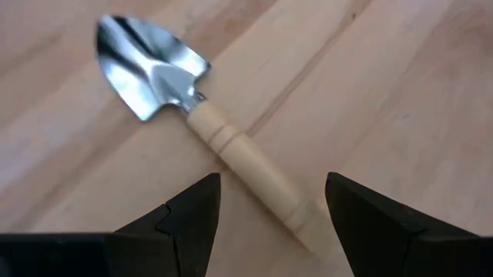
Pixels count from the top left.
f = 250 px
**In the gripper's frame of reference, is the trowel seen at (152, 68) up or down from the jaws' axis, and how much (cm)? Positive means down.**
-4.6

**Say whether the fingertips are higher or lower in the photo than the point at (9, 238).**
higher

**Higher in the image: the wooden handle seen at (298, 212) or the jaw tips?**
the jaw tips

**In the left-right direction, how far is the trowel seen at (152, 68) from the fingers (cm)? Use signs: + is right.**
-6.0

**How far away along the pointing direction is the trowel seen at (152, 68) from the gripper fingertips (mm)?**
39

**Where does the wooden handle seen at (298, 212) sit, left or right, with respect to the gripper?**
right

